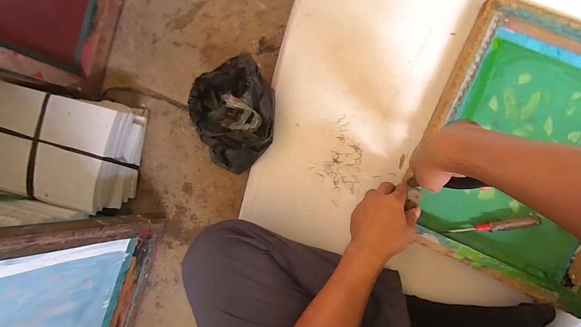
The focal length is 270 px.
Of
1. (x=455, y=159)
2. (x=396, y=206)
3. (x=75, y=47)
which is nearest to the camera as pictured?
(x=455, y=159)

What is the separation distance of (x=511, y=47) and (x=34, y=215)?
2.873ft

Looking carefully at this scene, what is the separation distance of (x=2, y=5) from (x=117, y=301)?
0.550 meters

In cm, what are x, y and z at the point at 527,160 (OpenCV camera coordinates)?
(19.9, -0.2, 22.8)

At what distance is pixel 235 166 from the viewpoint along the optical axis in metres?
0.552

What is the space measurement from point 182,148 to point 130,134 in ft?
0.329

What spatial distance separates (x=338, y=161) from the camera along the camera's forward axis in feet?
1.727

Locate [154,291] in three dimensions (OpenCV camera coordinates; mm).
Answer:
(-290, 273, 581)

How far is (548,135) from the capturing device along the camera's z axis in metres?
0.491

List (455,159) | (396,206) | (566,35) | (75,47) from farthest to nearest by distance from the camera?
(75,47) → (566,35) → (396,206) → (455,159)

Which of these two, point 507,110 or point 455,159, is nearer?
point 455,159

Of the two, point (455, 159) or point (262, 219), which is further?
point (262, 219)

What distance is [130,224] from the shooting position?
1.642 ft

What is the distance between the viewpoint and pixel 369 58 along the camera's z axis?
20.48 inches

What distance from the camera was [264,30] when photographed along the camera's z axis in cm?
56.7

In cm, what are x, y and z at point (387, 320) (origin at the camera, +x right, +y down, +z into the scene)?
(15.8, 25.4, 44.2)

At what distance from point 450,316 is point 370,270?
281 millimetres

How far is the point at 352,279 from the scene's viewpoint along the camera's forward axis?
37.0 cm

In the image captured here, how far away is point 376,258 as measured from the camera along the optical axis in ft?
1.230

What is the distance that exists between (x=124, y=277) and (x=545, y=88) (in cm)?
88.2

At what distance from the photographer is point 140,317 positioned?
57.6 cm

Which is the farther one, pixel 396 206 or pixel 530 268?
pixel 530 268

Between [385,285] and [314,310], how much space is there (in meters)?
0.164
